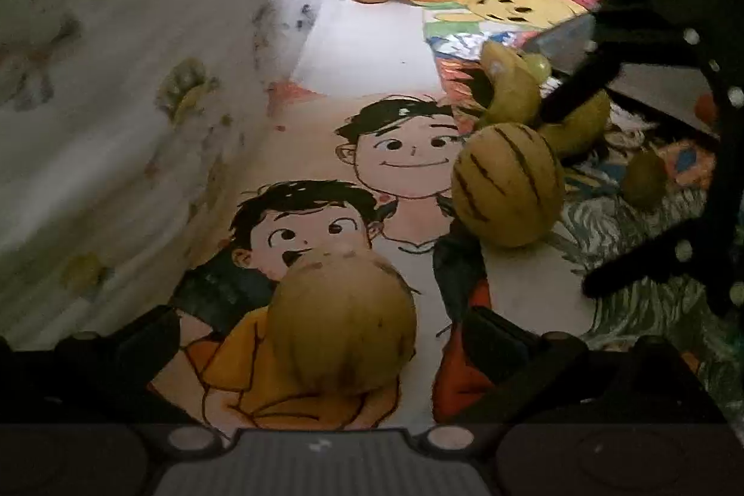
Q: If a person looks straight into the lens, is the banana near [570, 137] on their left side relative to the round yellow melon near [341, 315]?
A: yes
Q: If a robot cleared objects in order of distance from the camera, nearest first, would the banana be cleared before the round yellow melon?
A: no
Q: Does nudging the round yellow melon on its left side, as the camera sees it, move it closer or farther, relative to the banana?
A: closer
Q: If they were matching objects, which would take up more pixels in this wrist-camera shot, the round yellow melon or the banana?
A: the round yellow melon
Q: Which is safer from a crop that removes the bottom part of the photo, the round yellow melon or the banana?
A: the banana
